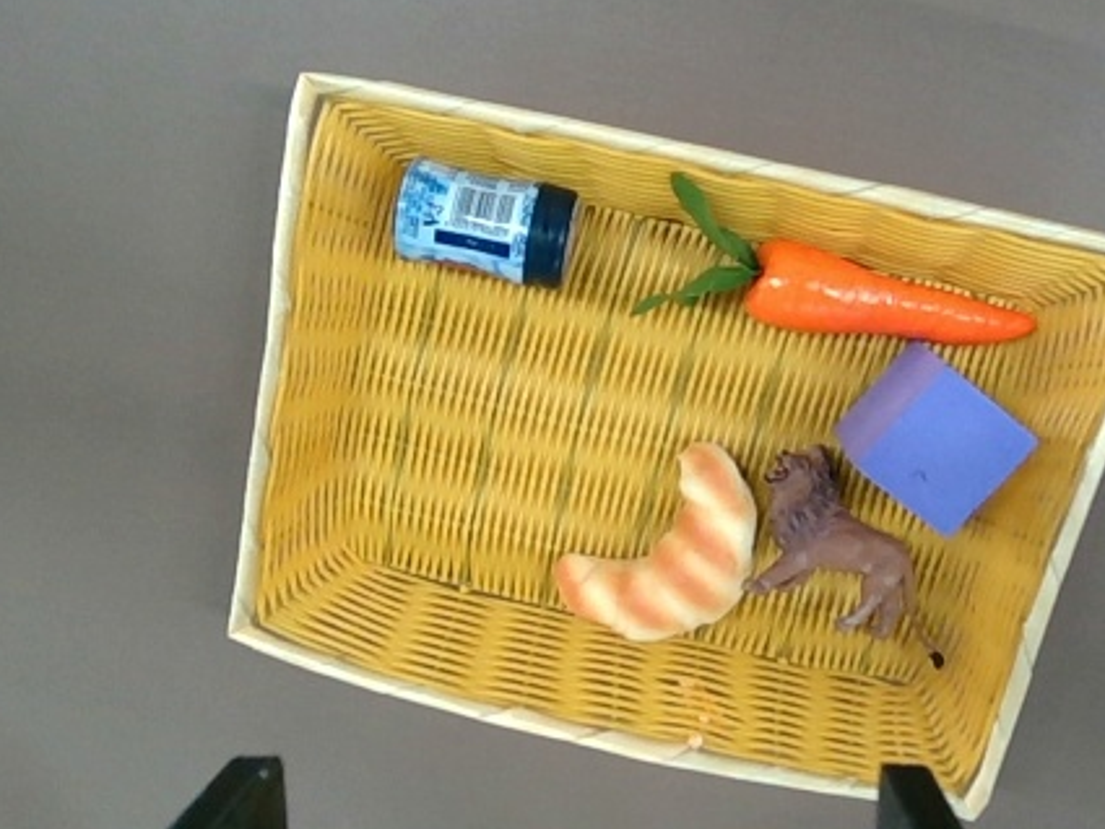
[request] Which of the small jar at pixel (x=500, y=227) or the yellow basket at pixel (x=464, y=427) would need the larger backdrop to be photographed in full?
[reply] the yellow basket
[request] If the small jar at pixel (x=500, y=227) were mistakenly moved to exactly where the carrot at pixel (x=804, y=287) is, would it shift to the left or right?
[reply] right
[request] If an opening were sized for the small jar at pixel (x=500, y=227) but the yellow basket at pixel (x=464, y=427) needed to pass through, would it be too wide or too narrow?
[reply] too narrow
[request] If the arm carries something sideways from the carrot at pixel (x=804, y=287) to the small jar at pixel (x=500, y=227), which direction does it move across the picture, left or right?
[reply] left
